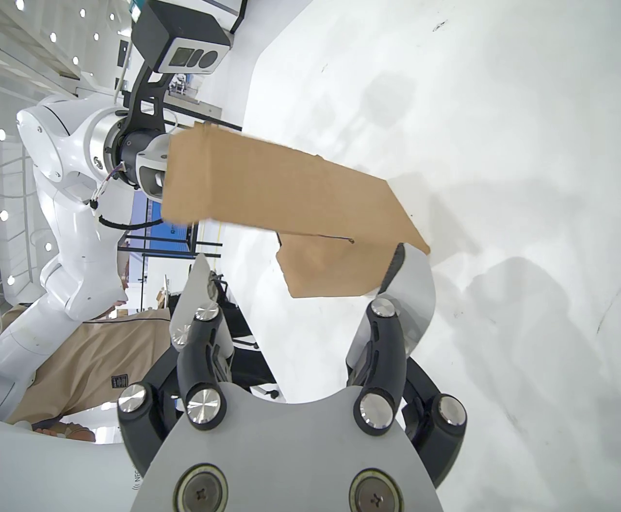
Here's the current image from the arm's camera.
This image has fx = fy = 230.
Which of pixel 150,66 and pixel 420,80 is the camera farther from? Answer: pixel 420,80
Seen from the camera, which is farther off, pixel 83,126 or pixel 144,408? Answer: pixel 83,126
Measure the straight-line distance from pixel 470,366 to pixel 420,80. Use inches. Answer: 8.9 inches
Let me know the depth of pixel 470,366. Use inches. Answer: 5.6 inches
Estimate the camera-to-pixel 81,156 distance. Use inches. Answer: 8.1 inches
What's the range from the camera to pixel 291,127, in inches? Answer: 15.6 inches
